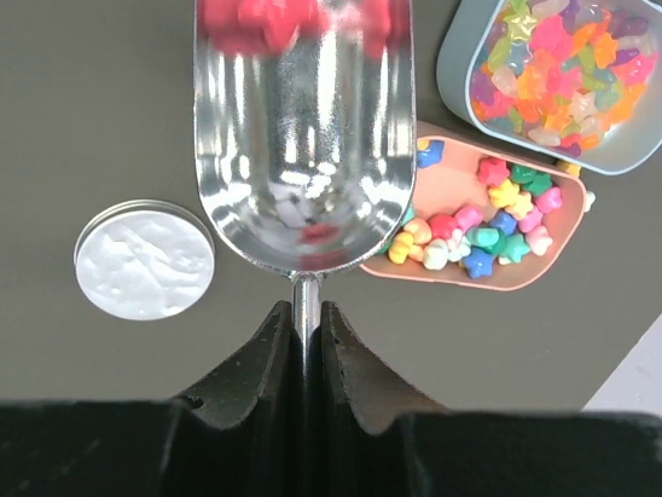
camera to the point at (103, 4) distance pls
(A) 22.6 centimetres
(B) 15.1 centimetres
=> A
is the scoop located at (302, 136) closer than 5 centimetres to the camera
(A) No
(B) Yes
=> A
The blue-grey tray located at (456, 69) or the pink tray located at (417, 272), farther from camera?
(A) the blue-grey tray
(B) the pink tray
=> B
From the blue-grey tray located at (456, 69), how far is the pink tray located at (417, 272)?
(A) 13.9 centimetres
(B) 3.3 centimetres
(C) 6.8 centimetres
=> A
